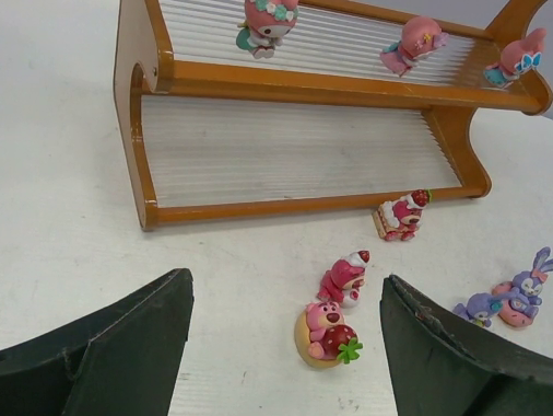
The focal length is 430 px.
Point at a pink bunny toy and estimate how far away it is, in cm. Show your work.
Pixel: (271, 3)
Edges: (245, 6), (296, 18)
Apparent size = √((296 - 245)² + (18 - 6)²) = 52 px
True size ≈ 4.0 cm
Depth = focal length · true size / apparent size = 430 · 4.0 / 52 = 33.1 cm
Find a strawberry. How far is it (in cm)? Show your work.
Pixel: (339, 342)
Edges: (324, 333), (356, 350)
Apparent size = √((356 - 324)² + (350 - 333)²) = 36 px
True size ≈ 3.2 cm
Depth = focal length · true size / apparent size = 430 · 3.2 / 36 = 38.2 cm
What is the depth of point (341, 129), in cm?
60.5
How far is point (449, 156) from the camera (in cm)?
67.5
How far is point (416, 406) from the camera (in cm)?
10.2
